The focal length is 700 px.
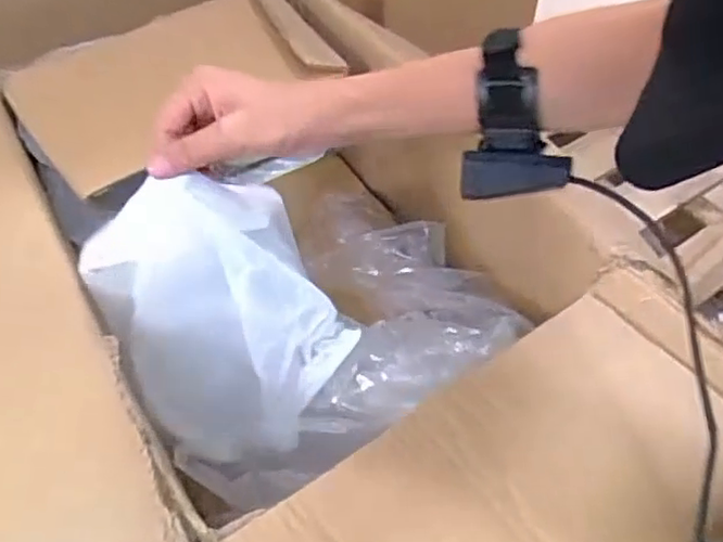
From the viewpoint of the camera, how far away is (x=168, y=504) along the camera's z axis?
411 millimetres

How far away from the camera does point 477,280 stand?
0.691 metres

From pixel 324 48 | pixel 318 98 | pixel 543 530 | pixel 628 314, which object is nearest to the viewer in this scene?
pixel 543 530

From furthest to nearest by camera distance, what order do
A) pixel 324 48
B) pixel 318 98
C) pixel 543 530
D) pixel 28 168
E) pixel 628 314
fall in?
pixel 324 48
pixel 28 168
pixel 628 314
pixel 318 98
pixel 543 530

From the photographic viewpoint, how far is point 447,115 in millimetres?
449

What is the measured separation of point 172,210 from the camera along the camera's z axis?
47.5 cm

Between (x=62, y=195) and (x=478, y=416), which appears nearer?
(x=478, y=416)

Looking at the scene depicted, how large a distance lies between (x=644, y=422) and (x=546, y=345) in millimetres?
81

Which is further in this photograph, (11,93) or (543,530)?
(11,93)

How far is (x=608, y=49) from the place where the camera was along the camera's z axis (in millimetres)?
403

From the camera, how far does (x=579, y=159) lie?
1.448ft

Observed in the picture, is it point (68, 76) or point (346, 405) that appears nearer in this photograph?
point (346, 405)

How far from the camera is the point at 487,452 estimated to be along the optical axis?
437 millimetres

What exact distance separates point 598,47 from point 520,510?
0.905 ft

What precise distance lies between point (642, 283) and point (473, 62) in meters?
0.203

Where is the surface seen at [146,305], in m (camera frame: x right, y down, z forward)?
(-0.158, 0.025, 0.510)

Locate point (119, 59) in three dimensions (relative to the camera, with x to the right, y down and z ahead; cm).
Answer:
(-23.4, -20.6, 67.6)

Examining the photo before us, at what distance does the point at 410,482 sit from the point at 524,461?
7.4 cm

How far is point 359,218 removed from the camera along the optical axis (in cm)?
80.3

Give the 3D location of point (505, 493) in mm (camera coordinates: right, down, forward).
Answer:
(87, 135, 421)

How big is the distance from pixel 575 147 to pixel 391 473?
0.760ft

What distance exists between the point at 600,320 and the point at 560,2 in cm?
157.1

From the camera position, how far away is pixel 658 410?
45.4cm
